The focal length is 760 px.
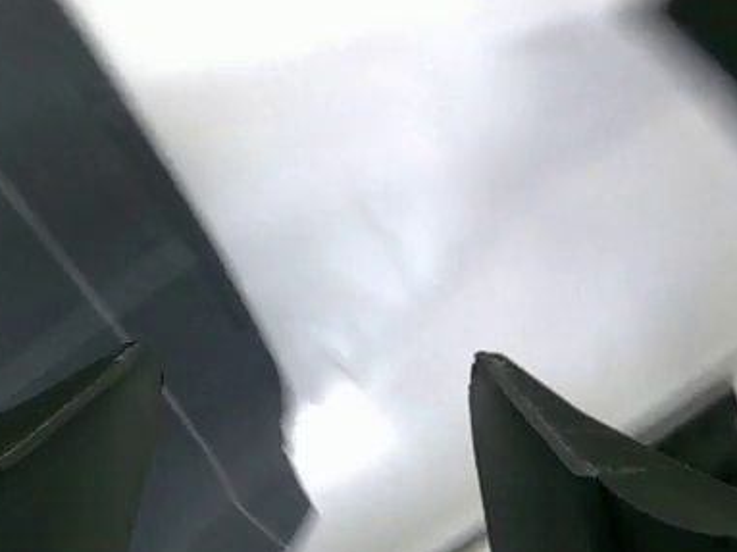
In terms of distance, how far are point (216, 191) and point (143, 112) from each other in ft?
0.197

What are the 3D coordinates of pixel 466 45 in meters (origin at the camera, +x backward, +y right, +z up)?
(-0.524, 0.067, 0.159)

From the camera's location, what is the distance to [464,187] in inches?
20.83

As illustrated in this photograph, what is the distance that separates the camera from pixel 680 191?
0.643m

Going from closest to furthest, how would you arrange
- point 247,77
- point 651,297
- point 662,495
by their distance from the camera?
point 662,495, point 247,77, point 651,297

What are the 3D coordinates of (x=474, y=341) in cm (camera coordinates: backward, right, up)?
(-54.2, 7.5, -4.7)

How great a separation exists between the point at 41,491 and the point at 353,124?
0.412 meters

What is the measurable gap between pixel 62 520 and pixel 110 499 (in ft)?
0.069

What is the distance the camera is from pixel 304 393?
18.72 inches

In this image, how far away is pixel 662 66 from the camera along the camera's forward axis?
623 millimetres

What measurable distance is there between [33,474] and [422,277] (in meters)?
0.434

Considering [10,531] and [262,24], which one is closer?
[10,531]

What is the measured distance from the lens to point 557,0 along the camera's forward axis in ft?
1.846

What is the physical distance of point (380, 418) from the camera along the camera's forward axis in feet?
1.657

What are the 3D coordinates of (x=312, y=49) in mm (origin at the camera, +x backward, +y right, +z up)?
(-466, -35, 140)

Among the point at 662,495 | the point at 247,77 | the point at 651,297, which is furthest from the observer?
the point at 651,297

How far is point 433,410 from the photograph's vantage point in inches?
20.74

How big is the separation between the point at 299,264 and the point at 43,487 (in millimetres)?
378

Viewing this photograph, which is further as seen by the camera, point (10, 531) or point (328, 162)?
point (328, 162)

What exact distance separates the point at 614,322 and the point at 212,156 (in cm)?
35.3

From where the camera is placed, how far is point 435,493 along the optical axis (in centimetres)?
53.2

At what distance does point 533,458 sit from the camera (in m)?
0.100
